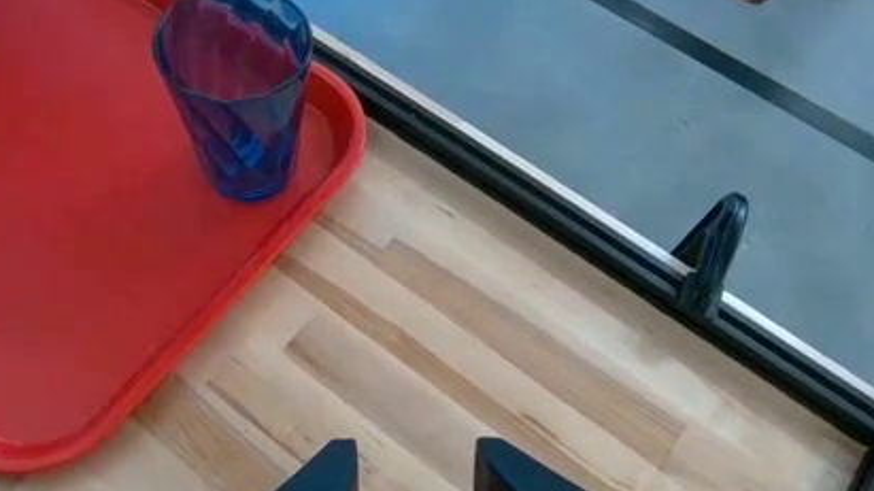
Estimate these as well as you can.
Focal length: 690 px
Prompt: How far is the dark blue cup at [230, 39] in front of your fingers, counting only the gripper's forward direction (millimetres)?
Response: around 373 millimetres

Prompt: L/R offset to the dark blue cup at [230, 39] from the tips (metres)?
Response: 0.092 metres left

